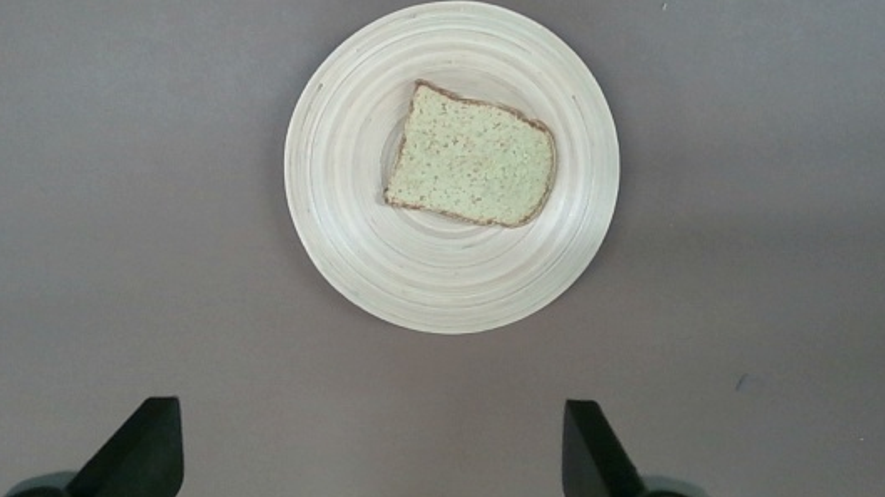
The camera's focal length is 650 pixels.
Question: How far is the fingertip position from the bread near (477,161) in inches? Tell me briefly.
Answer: roughly 17.4 inches

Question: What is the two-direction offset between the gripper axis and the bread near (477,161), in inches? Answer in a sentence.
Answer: Shift 2.7 inches to the right and 2.1 inches up.

